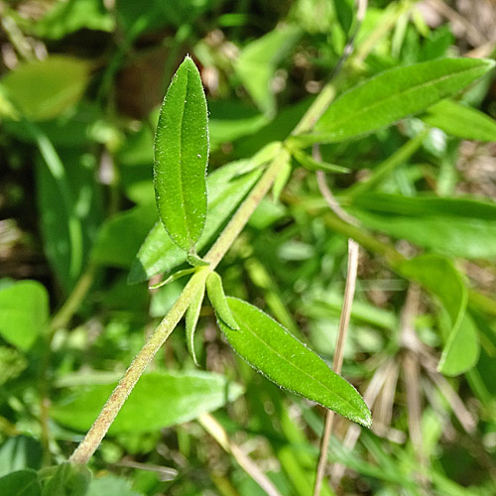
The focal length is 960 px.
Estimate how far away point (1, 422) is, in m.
0.198
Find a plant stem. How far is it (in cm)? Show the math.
Location: (137, 371)
Edges: (75, 462), (204, 270)
Apparent size = sqrt((204 - 75)^2 + (462 - 270)^2) = 231 px
Actual size ≈ 3.4 cm
Distance = focal length * actual size / apparent size = 960 * 3.4 / 231 = 14.1 cm
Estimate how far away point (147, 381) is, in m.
0.189
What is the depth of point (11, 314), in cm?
19.7
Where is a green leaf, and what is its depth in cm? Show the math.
Location: (182, 158)
Edges: (182, 247), (187, 57)
Apparent size = sqrt((187 - 182)^2 + (247 - 57)^2) = 190 px
Actual size ≈ 3.0 cm
Distance = focal length * actual size / apparent size = 960 * 3.0 / 190 = 15.2 cm
